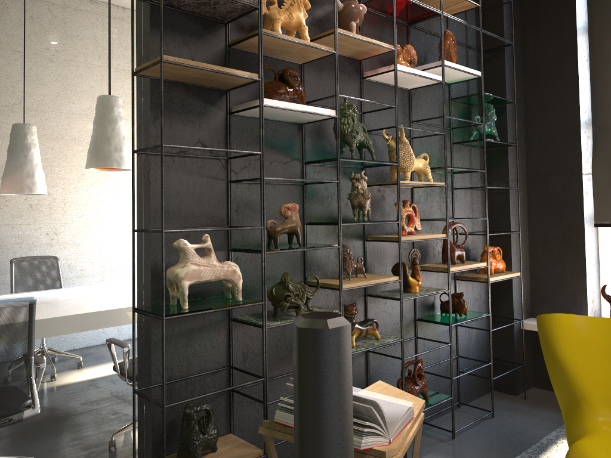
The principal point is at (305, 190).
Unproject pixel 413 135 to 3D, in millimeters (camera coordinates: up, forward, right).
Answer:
(383, 3630, 741)

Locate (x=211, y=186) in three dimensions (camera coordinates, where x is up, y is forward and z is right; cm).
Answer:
(2, 252, -45)

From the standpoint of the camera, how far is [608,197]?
3894 mm

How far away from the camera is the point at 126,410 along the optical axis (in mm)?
2262

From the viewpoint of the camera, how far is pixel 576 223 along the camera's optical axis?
4058mm

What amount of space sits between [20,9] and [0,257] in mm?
957

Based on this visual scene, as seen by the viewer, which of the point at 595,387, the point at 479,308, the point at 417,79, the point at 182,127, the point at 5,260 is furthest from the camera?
the point at 479,308

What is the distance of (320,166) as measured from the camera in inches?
119

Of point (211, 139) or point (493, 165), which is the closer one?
point (211, 139)

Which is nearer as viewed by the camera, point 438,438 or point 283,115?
point 283,115

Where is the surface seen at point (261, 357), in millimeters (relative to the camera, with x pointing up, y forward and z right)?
(-845, 2675, -225)

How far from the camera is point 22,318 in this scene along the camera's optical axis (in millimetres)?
2007

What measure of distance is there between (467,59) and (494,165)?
0.87m

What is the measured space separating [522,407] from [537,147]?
200cm

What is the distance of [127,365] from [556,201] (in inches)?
134

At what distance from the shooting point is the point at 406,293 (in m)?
3.22

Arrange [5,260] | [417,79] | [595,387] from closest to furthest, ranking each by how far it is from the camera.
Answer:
[5,260]
[595,387]
[417,79]

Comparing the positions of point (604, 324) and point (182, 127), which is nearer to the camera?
point (182, 127)

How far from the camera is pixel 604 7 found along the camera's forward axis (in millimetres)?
3944

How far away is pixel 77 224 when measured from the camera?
2.16 metres

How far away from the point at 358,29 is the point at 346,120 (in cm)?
76

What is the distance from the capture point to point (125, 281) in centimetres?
228

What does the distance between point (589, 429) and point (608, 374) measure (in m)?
0.30
